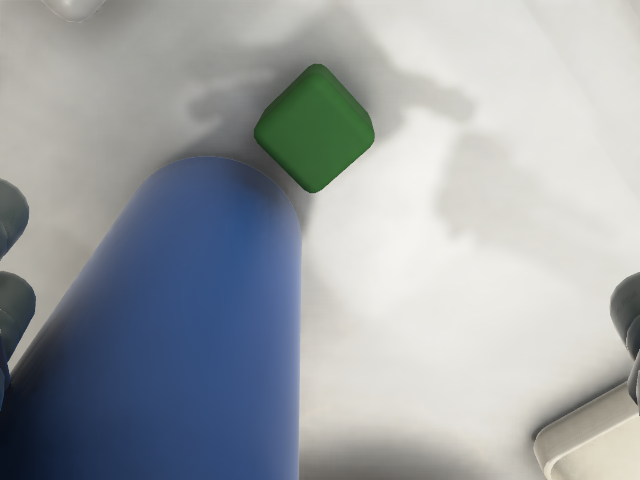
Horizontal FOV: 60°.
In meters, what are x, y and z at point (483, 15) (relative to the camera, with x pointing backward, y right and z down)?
(-0.202, 0.059, -0.082)

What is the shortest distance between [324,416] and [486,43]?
190mm

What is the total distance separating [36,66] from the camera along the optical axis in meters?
0.214

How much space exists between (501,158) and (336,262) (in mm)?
82

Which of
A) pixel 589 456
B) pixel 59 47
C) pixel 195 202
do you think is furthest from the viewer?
pixel 589 456

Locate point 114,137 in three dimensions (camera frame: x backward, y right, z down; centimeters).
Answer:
(-22.5, -8.3, -4.1)

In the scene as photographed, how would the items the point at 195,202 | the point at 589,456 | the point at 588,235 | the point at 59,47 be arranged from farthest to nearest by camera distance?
the point at 589,456
the point at 588,235
the point at 59,47
the point at 195,202

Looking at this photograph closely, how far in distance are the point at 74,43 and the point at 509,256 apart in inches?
7.73

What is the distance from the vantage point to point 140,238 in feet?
0.519

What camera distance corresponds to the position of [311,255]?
0.245 meters

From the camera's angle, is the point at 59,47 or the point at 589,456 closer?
the point at 59,47

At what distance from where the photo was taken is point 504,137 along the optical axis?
22.1 centimetres

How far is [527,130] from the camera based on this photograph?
0.219 m

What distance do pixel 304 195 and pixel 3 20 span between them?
5.14 inches

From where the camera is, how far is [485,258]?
0.799 ft

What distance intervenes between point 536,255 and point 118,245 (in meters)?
0.174

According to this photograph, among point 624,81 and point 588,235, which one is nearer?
point 624,81

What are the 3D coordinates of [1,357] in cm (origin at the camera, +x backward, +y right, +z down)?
(-11.0, -6.3, 2.3)

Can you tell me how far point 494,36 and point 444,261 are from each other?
94 mm

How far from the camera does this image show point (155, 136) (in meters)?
0.224

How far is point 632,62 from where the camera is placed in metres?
0.217

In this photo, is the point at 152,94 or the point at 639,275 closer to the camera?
the point at 639,275

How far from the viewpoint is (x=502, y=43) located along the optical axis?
20.6 cm
